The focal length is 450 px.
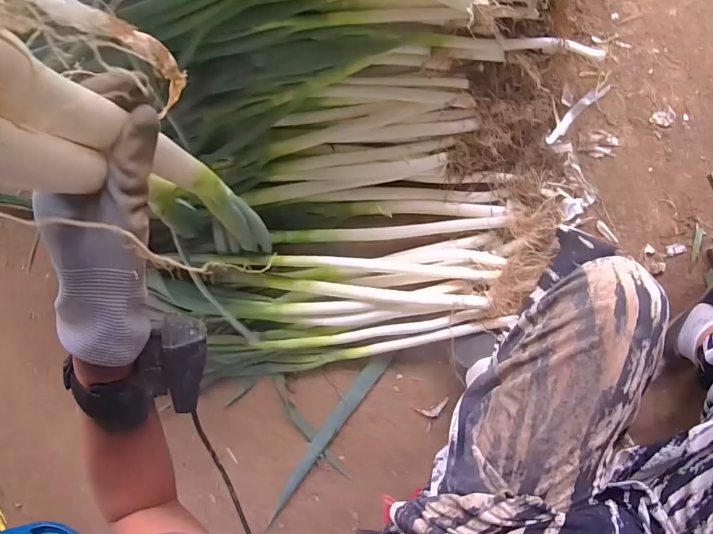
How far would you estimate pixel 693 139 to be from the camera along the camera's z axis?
57.3cm

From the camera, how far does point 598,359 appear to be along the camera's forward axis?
0.939ft

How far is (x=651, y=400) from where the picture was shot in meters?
0.596

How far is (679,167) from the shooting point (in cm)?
58.5
